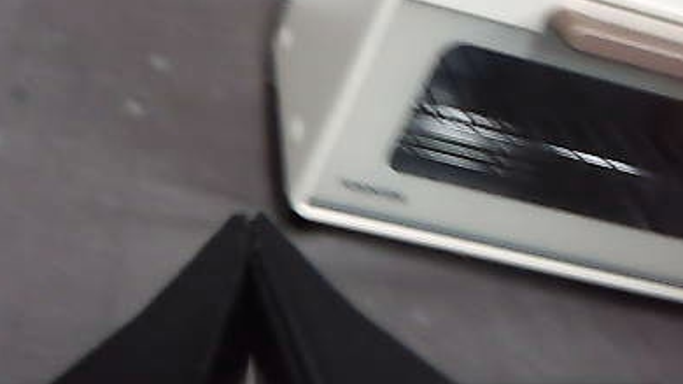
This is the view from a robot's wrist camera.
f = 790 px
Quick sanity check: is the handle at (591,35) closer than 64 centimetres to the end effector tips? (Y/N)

Y.

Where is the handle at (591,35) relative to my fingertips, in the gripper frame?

15.9 centimetres right, then 4.0 centimetres down, then 25.1 centimetres forward.

